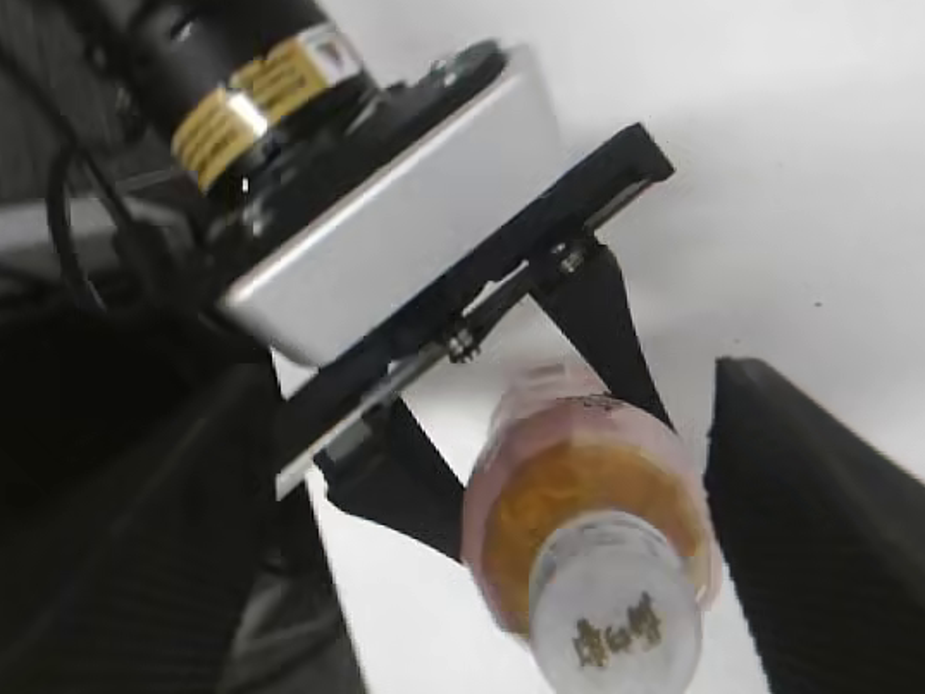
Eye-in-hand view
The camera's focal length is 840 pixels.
**Question:** Is the cap at [619, 620] leftwards compared to the claw?
**Answer:** No.

**Question:** Estimate how far from the lens the cap at [619, 620] is.
**Answer:** 14.4cm.

**Question:** To get the cap at [619, 620] straight ahead of the gripper, up or down in its camera view?
**Answer:** Down.

